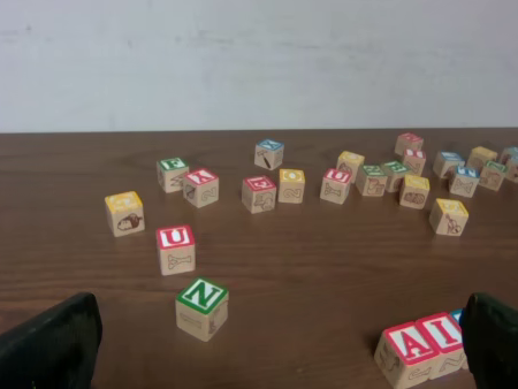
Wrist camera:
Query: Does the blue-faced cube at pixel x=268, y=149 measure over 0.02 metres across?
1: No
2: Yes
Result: 2
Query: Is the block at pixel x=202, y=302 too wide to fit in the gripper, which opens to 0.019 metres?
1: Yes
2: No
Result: 1
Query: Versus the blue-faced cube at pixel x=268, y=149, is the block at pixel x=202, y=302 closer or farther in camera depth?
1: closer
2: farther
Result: 1
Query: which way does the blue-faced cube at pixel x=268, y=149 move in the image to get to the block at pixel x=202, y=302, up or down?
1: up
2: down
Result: 2
